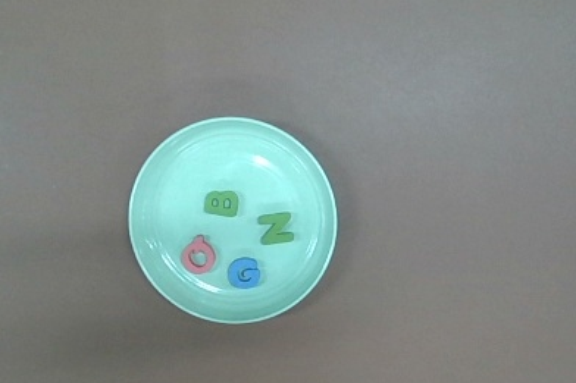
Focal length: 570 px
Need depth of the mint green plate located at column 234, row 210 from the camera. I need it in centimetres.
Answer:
56.1 centimetres
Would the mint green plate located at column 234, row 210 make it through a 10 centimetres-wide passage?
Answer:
nope
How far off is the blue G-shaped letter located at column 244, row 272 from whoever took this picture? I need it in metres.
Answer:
0.569 metres
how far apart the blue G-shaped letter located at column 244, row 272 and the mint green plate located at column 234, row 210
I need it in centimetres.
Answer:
6.2 centimetres
